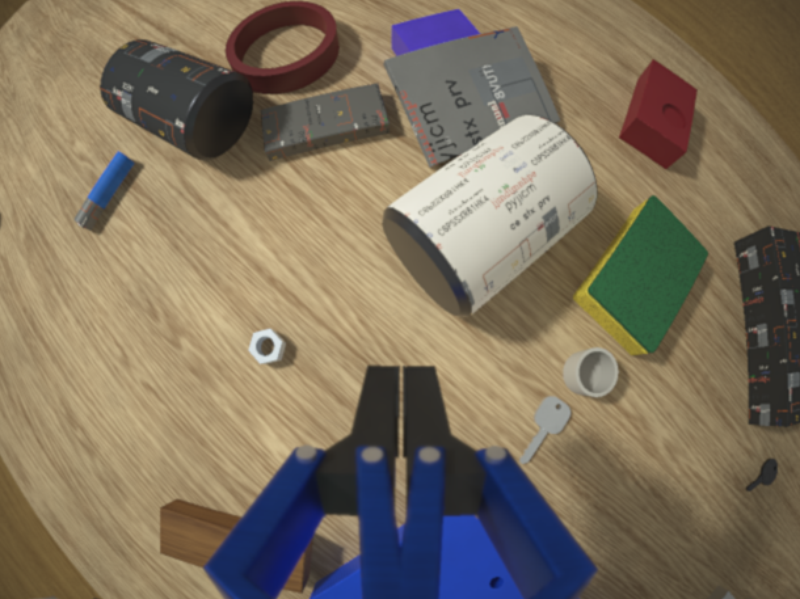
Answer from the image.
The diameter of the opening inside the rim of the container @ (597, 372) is 1.0 inches.
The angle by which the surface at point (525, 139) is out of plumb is 66°.
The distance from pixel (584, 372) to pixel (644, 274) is 3.0 inches.
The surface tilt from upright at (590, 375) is 90°.
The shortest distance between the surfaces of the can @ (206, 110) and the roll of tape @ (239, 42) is 0.5 inches.
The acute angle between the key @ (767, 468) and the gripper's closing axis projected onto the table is 7°.
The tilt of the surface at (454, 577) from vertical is 90°.
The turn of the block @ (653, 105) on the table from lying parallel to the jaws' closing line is 61°.
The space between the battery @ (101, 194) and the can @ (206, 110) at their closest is 1.0 inches.
